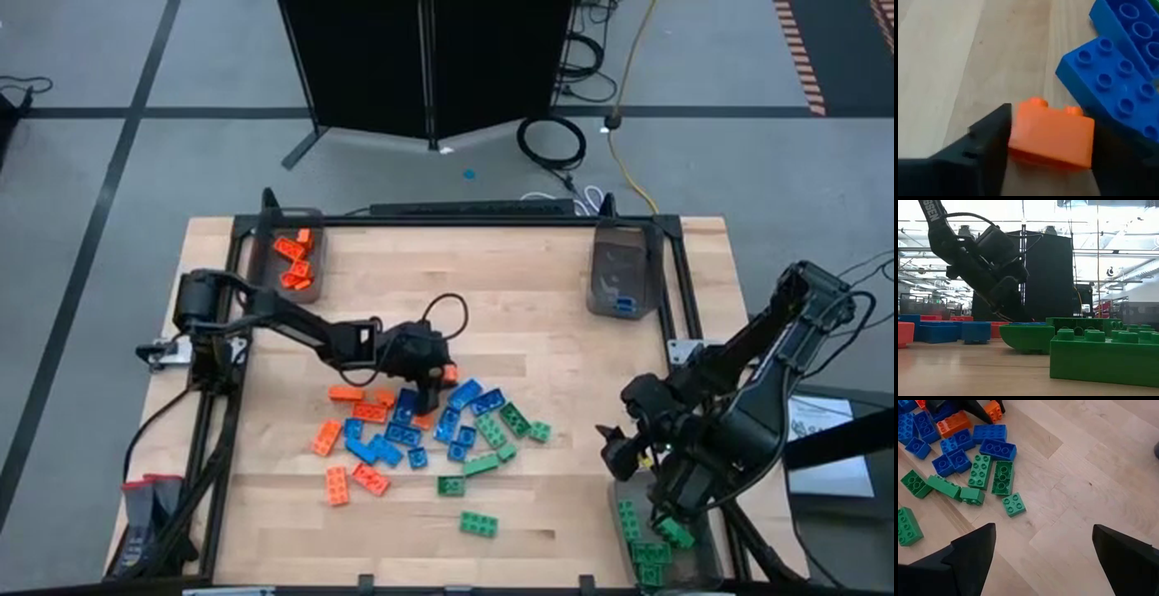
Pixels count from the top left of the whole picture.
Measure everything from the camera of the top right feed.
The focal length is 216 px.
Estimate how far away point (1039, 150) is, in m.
0.082
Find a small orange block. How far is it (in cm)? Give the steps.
Pixel: (1052, 135)
Opposite edges: (1011, 127), (1093, 141)
Size in pixels = √((1093 - 1011)² + (141 - 127)²) = 83 px
Real size ≈ 3.3 cm
Distance = focal length · real size / size in pixels = 216 · 3.3 / 83 = 8.6 cm
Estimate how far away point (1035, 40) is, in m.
0.140
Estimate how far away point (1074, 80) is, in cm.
11.4
